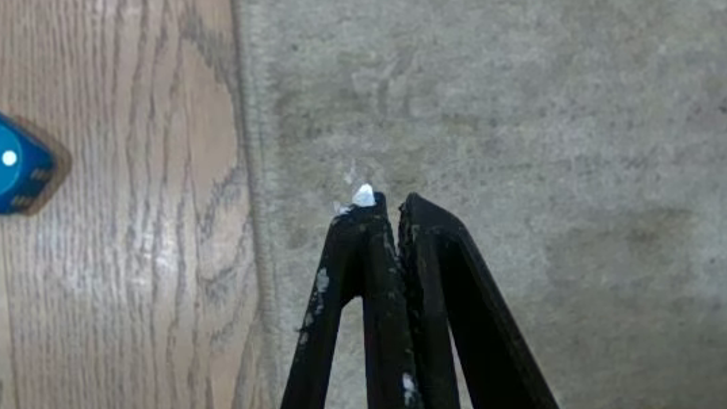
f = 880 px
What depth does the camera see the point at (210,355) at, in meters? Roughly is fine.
0.56 m
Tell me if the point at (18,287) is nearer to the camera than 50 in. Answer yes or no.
yes
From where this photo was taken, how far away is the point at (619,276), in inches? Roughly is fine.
22 in
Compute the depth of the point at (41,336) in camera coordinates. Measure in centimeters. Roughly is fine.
56 cm
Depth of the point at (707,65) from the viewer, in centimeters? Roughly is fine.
58 cm
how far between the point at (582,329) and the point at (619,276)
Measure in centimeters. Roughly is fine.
4 cm
